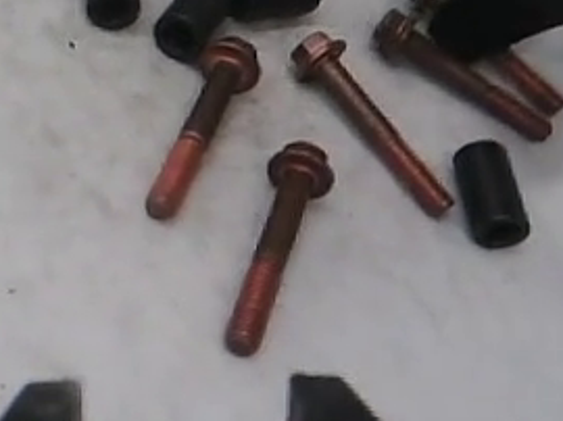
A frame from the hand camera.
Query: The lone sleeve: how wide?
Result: 17 mm
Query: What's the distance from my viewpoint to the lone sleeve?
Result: 307 mm
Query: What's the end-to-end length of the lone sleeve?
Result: 34 mm
